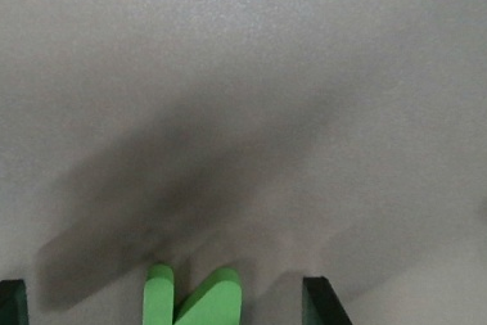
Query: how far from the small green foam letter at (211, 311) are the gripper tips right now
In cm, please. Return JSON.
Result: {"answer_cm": 2.1}
